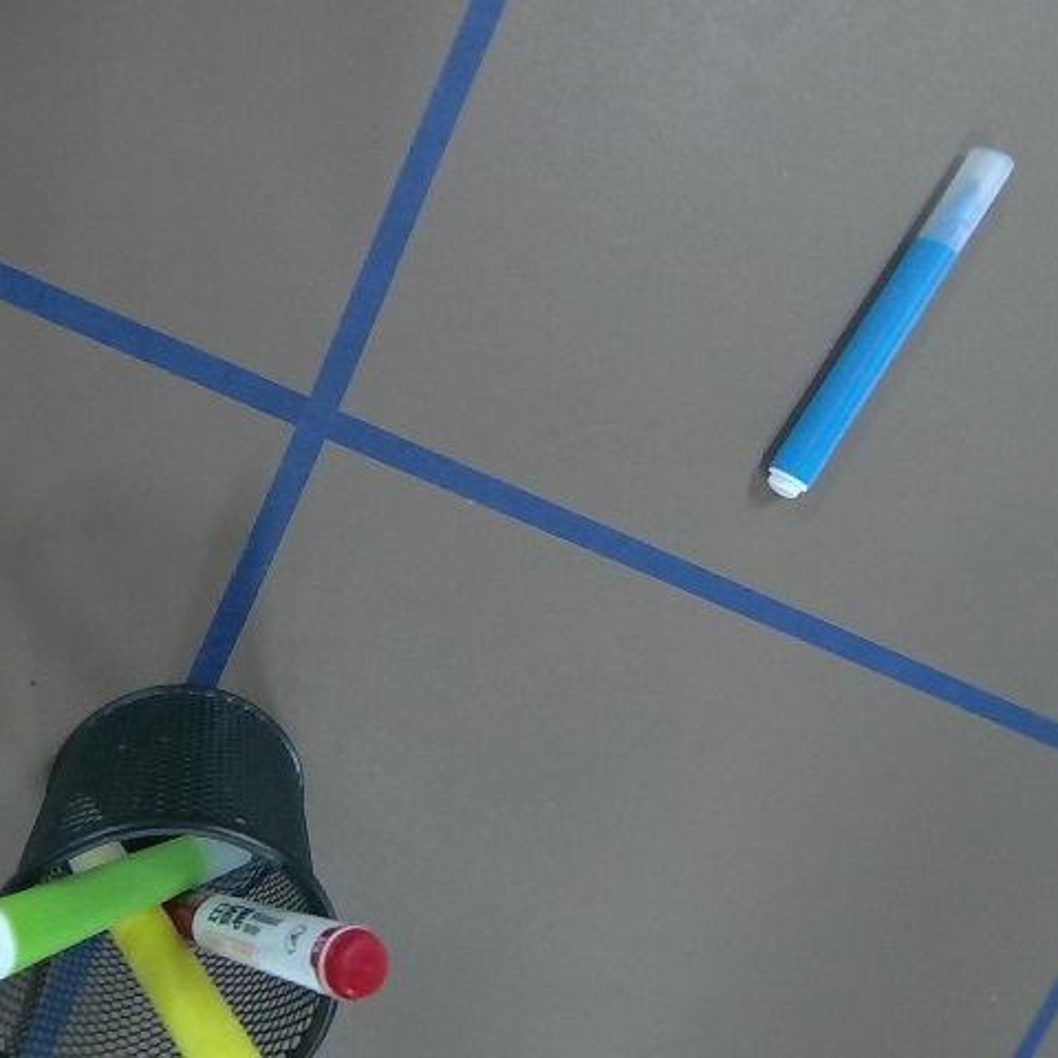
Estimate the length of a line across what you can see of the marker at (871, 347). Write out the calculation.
True span ≈ 13.8 cm
Edge pixels: (778, 494), (998, 150)
Span in pixels = sqrt((998 - 778)^2 + (494 - 150)^2) = 408 px
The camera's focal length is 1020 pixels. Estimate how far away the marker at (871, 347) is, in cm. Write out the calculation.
Depth = focal length * true span / span in pixels = 1020 * 13.8 / 408 = 34.5 cm
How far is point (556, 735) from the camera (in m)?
0.367
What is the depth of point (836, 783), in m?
0.397
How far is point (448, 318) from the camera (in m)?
0.325
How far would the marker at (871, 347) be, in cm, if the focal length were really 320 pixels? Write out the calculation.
Depth = focal length * true span / span in pixels = 320 * 13.8 / 408 = 10.8 cm
